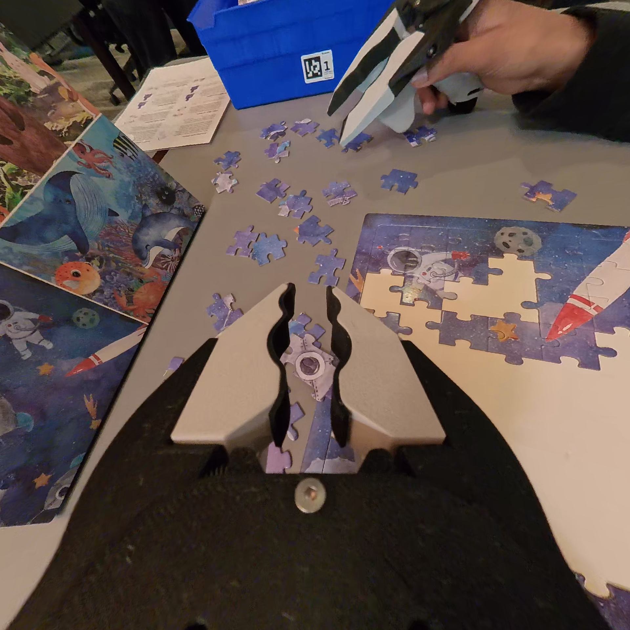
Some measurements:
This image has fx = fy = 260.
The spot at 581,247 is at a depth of 0.206 m.
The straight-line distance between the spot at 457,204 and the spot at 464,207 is 0.007 m.
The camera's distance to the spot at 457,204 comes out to 0.247 m.
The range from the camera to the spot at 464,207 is 0.244 m.
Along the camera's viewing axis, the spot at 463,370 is 0.182 m out.
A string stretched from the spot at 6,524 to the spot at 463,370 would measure 0.309 m.
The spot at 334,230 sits 0.261 m from the camera.
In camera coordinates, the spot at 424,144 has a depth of 0.293 m.
